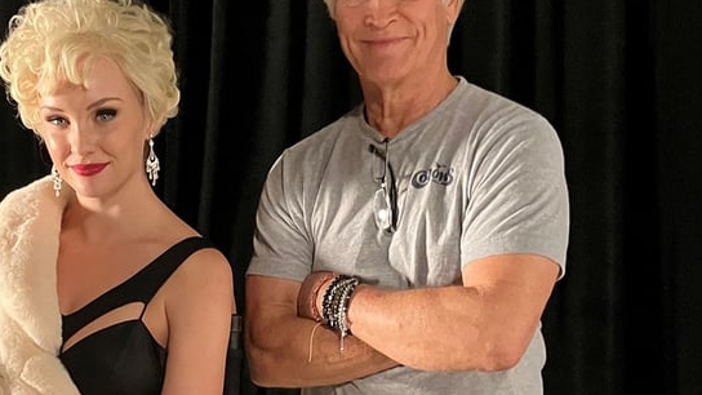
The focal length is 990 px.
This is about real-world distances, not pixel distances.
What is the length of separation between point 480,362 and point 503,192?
0.25 metres

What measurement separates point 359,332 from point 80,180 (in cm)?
50

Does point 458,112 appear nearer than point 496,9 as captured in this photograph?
Yes

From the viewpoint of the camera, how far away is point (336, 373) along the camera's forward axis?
1.58 metres

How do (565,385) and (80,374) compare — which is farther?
(565,385)

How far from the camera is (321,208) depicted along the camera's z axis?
1.69 m

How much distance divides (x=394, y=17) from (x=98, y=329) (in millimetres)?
681

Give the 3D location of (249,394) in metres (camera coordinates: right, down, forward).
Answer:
(-0.27, 0.52, 2.65)

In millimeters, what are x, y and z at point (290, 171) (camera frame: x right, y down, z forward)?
(-105, -46, 1739)

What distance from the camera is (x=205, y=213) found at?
255cm

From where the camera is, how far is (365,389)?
5.30 ft

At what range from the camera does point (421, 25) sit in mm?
1611

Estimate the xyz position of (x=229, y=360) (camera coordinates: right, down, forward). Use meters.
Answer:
(-0.20, 0.27, 1.67)

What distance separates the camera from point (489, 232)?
4.93 feet

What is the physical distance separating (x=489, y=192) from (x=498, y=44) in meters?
1.02

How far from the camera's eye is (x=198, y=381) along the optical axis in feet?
4.92

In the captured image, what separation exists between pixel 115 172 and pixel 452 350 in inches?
23.4

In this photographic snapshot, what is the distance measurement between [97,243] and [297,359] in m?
0.38

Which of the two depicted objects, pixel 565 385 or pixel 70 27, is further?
pixel 565 385

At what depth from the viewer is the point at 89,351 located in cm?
152

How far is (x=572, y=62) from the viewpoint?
2.47 meters
